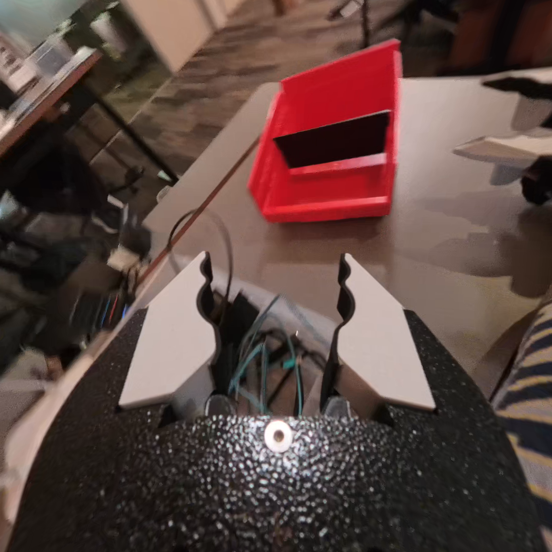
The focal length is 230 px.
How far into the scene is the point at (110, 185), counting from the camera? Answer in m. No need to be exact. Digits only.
2.49
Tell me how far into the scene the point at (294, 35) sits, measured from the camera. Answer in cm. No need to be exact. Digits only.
238
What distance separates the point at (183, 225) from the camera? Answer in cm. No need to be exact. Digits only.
56
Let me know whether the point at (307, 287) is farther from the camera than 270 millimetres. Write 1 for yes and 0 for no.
1
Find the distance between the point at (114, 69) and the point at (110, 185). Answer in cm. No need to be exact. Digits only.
242
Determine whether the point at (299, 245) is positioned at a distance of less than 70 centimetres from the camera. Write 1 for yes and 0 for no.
1
